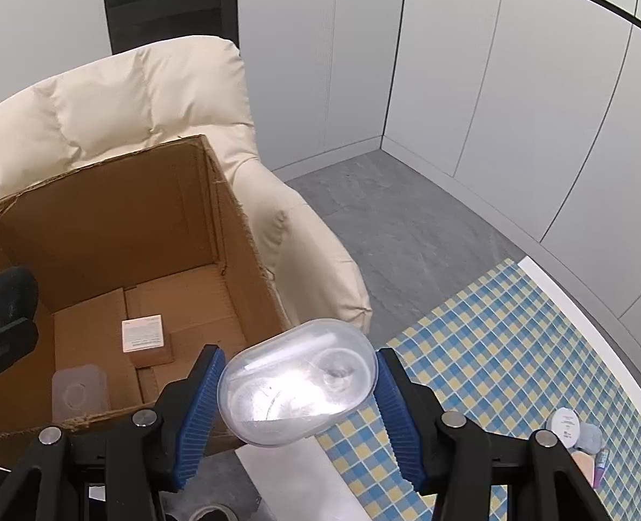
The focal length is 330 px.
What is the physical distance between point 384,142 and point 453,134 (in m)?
0.41

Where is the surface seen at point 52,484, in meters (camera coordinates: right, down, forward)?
(-0.054, 0.047, 0.039)

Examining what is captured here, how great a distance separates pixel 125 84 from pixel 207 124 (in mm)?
167

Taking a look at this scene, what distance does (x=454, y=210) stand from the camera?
52.08 inches

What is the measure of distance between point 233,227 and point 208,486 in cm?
63.9

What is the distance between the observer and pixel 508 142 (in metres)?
1.05

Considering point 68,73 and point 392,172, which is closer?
point 68,73

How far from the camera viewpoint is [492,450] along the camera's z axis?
6.6cm

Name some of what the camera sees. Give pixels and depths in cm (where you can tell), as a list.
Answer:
- small white-topped box [145,340]: 33.5 cm
- open cardboard box [88,192]: 30.4 cm
- clear square tub [77,393]
- black foam ball [10,295]: 12.1 cm
- blue-and-yellow checked cloth [510,355]: 37.9 cm
- clear oval plastic container [299,382]

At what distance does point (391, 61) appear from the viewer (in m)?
1.26

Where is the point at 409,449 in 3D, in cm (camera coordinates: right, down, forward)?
(2.4, 4.9, 7.4)

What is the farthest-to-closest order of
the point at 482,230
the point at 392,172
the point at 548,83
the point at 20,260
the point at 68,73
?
the point at 392,172 > the point at 482,230 > the point at 548,83 > the point at 68,73 > the point at 20,260

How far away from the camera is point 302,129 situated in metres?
1.23

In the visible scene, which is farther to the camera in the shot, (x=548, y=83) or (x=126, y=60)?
(x=548, y=83)

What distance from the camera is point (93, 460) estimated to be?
0.06 metres

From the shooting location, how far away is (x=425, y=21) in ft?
3.41

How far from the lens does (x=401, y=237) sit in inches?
46.78

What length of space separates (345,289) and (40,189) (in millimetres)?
365
